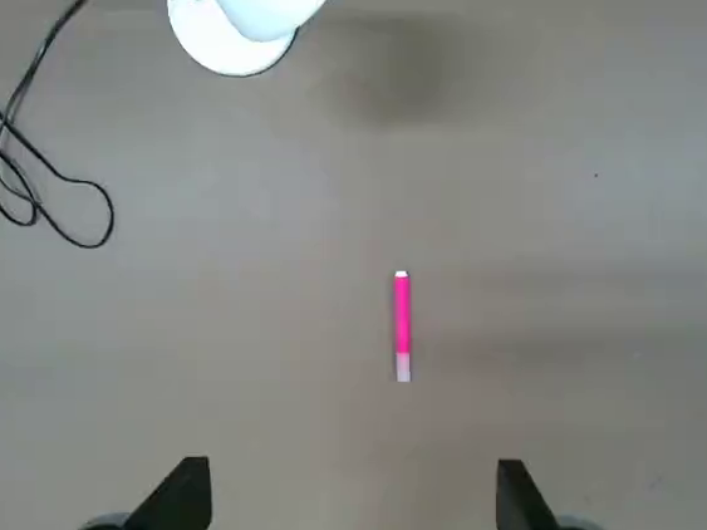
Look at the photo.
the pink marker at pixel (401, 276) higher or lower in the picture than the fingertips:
Higher.
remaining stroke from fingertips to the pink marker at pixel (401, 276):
42.1 centimetres.
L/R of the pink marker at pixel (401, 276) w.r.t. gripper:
Right.
